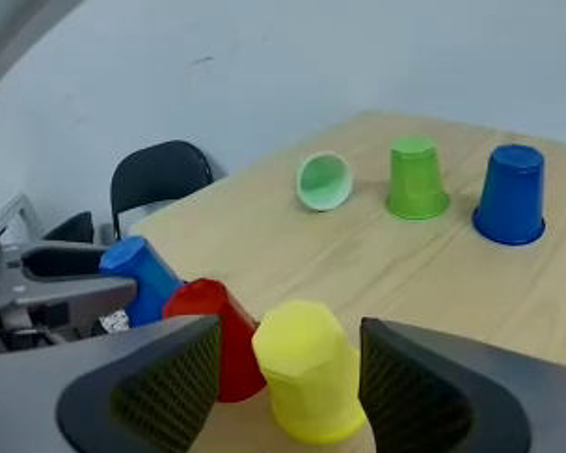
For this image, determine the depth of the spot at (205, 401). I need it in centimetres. 9.2cm or so.
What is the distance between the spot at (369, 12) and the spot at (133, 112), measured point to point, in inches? 30.2in
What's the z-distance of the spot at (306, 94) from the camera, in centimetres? Roughly 65.2cm from the viewpoint.
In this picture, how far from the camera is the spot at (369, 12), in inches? Maybe 19.7in.
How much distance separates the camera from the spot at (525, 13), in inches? About 15.6in from the camera.
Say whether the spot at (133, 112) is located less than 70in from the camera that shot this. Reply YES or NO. YES
